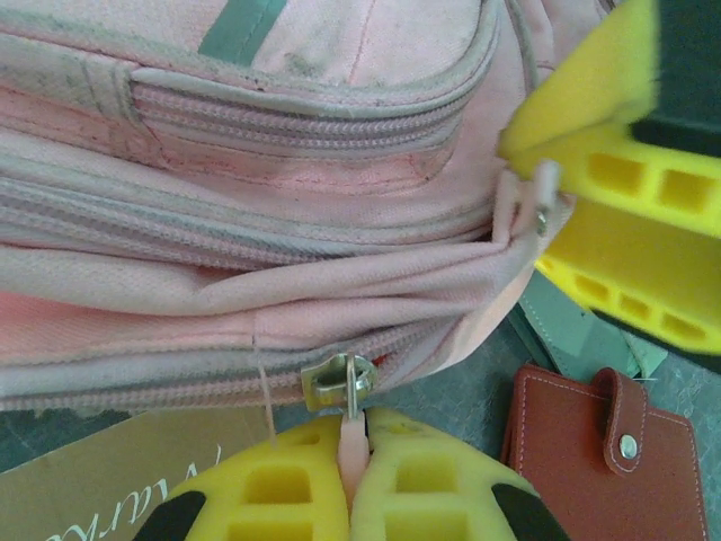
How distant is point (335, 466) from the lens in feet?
0.229

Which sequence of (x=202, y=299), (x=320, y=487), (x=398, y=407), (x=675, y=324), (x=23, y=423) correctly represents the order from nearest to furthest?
(x=320, y=487) < (x=202, y=299) < (x=675, y=324) < (x=23, y=423) < (x=398, y=407)

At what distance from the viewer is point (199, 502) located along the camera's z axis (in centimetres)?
6.1

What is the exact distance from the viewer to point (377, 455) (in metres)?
0.072

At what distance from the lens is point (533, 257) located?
10.2 centimetres

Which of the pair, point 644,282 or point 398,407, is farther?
point 398,407

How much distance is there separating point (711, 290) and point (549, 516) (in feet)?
0.228

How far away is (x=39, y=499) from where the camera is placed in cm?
11.8

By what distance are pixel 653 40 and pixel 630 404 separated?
0.556 feet

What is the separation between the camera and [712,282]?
0.093m

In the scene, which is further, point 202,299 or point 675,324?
point 675,324

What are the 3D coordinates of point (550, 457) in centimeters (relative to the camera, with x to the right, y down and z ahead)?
(8.1, 7.7, 18.2)

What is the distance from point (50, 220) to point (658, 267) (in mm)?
131

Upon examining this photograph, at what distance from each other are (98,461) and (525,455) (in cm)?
15.3

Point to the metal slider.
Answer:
(337, 383)

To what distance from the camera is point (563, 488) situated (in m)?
0.179

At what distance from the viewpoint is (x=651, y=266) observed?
0.333 feet

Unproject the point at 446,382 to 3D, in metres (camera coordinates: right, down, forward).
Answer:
(0.040, 0.049, 0.194)
